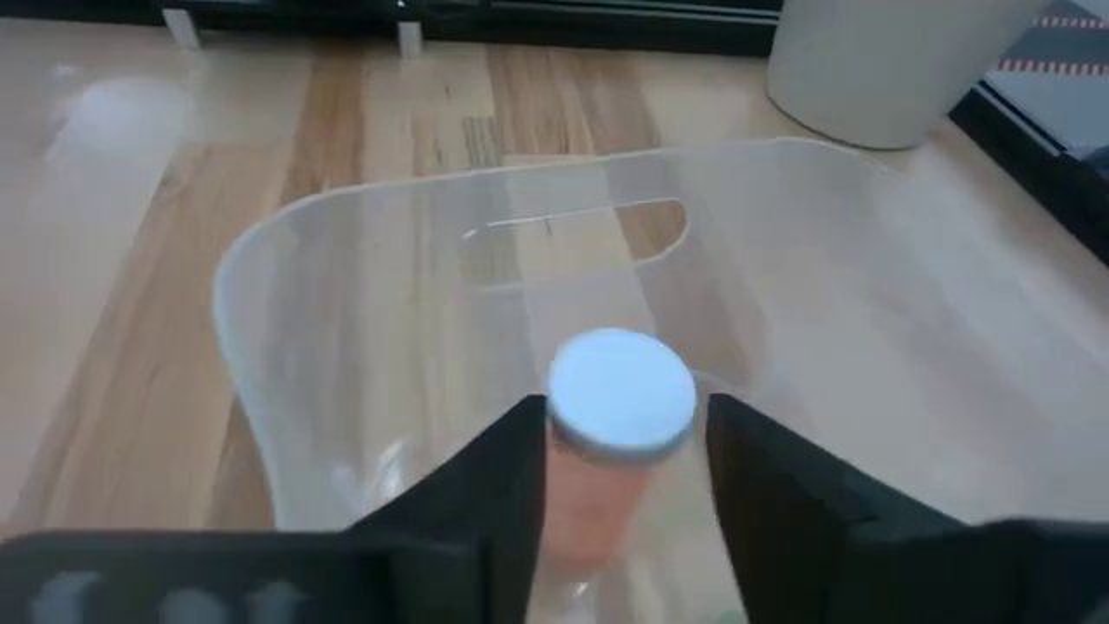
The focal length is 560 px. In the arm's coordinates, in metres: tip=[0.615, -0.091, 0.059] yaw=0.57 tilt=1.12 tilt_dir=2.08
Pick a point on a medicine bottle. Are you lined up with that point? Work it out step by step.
Medicine bottle: at (610, 455)
Where the gripper would land if it went straight down: (611, 411)
Offset right in the image ≈ -0.001 m
Offset up in the image ≈ -0.012 m
Image right, in the arm's axes = (cos(yaw), sin(yaw)) = (cos(0.57), sin(0.57)) = (0.842, 0.540)
Image up, in the arm's axes = (-sin(yaw), cos(yaw)) = (-0.540, 0.842)
Move = offset right · image right + offset up · image up = -0.001 · (0.842, 0.540) + (-0.012) · (-0.540, 0.842) = (0.006, -0.011) m
New position = tip + move = (0.615, -0.091) + (0.006, -0.011) = (0.621, -0.102) m
Distance to move = √(0.006² + (-0.011)²) = 0.013 m
Lined up (within 0.02 m)? 0.013 < 0.02, so yes
